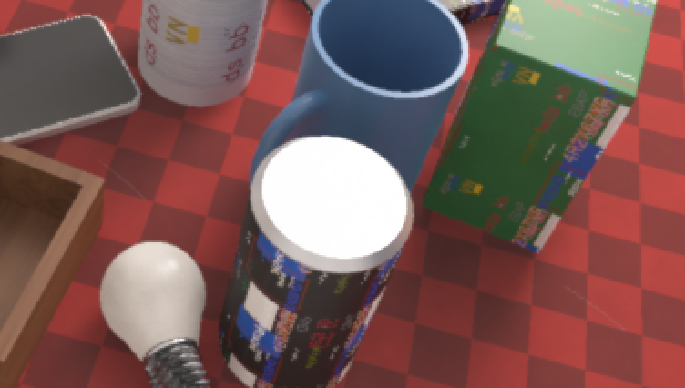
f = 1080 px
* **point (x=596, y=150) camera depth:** 52.2 centimeters.
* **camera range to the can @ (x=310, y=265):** 41.7 centimeters.
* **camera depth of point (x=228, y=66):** 58.4 centimeters.
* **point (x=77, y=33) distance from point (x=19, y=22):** 3.8 centimeters.
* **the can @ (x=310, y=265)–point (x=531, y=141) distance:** 16.2 centimeters.
